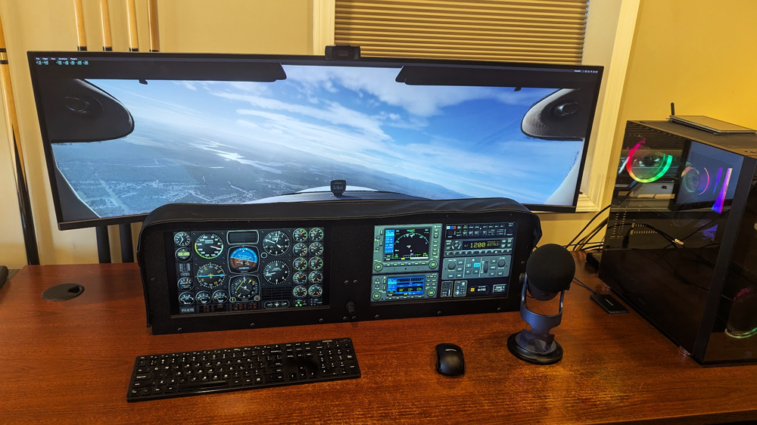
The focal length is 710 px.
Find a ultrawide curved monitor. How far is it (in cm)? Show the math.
Location: (306, 129)
Opposite edges: (42, 129), (587, 129)
Span in pixels = 587 - 42 = 545 px
True span ~ 123.9 cm
Depth = focal length * true span / span in pixels = 710 * 123.9 / 545 = 161.4 cm
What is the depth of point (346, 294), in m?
1.51
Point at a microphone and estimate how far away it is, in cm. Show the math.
Location: (542, 287)
Opposite edges: (533, 363), (554, 243)
Span in pixels = sqrt((554 - 533)**2 + (363 - 243)**2) = 122 px
True span ~ 23.7 cm
Depth = focal length * true span / span in pixels = 710 * 23.7 / 122 = 137.9 cm
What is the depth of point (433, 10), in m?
1.96
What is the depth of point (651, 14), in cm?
195.8
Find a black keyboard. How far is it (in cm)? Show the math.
Location: (242, 367)
Opposite edges: (129, 383), (356, 358)
Span in pixels = sqrt((356 - 129)**2 + (383 - 358)**2) = 228 px
True span ~ 43.0 cm
Depth = focal length * true span / span in pixels = 710 * 43.0 / 228 = 133.9 cm
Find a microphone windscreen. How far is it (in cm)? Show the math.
Location: (550, 268)
Opposite edges: (529, 290), (567, 249)
Span in pixels = sqrt((567 - 529)**2 + (290 - 249)**2) = 56 px
True span ~ 10.4 cm
Depth = focal length * true span / span in pixels = 710 * 10.4 / 56 = 131.9 cm
